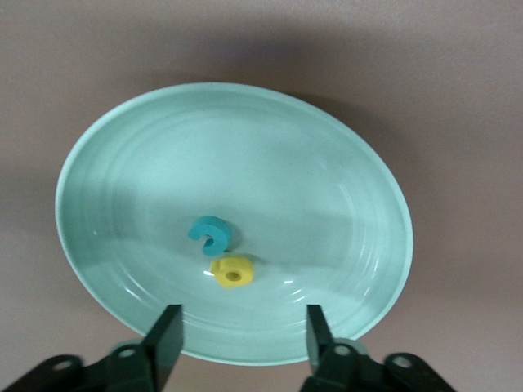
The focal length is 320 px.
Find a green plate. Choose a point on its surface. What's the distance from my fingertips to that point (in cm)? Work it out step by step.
Where the fingertips would meet: at (244, 319), depth ≈ 16.4 cm
Green plate: at (327, 188), depth ≈ 17.0 cm
Forward = object depth − fingertip depth = 17.0 − 16.4 = 0.6 cm
Right of the fingertips ≈ 4.4 cm
Down from the fingertips ≈ -6.8 cm
Straight-line distance = √(forward² + right² + down²) = √(0.6² + 4.4² + (-6.8)²) = 8.1 cm
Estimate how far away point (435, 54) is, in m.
0.14
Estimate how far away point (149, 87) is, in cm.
15.6
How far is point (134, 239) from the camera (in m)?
0.20
